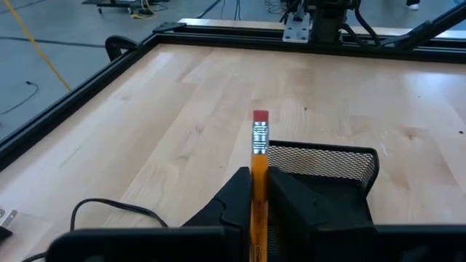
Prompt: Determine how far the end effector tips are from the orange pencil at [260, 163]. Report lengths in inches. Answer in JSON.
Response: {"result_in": 0.3}

